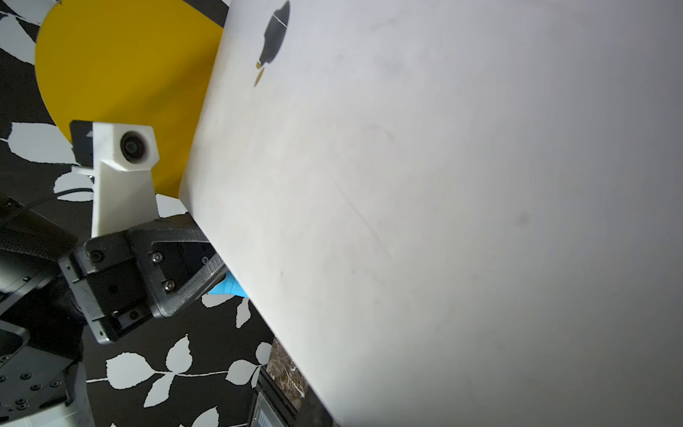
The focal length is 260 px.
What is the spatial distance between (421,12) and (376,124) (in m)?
0.026

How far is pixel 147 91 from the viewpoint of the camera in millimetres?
271

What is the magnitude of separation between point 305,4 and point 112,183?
0.165m

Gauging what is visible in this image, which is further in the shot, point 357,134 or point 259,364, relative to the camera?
point 259,364

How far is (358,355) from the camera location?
0.070 meters

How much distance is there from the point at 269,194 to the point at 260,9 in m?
0.143

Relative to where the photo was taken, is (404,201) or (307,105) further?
(307,105)

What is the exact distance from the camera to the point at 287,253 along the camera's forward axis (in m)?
0.082

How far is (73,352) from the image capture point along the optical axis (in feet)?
0.692

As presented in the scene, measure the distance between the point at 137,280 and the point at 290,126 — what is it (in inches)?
6.32

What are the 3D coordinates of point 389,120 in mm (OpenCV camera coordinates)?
(11, -21, 64)

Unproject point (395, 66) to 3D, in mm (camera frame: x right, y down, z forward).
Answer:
(13, -34, 66)

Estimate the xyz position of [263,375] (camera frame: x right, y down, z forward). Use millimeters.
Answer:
(-247, 476, 790)

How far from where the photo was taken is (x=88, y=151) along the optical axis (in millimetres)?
166

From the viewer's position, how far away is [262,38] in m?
0.158

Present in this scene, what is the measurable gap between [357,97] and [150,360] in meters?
0.807

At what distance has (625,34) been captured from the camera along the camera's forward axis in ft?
0.138

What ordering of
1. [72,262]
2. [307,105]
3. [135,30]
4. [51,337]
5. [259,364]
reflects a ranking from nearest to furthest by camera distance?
[307,105], [72,262], [51,337], [135,30], [259,364]

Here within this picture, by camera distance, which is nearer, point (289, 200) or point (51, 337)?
point (289, 200)

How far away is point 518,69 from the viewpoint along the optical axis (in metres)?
0.048

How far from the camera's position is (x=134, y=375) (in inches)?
23.25

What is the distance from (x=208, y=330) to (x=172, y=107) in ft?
2.004

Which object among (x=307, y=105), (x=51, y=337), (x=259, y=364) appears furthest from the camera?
(x=259, y=364)
